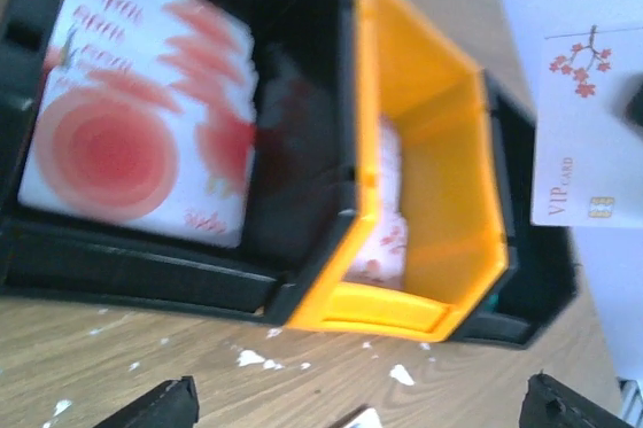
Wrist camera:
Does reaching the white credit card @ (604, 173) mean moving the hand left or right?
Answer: right
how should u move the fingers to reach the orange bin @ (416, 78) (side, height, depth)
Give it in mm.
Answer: right 42; up 42; forward 257
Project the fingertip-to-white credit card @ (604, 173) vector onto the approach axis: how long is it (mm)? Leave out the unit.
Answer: 104
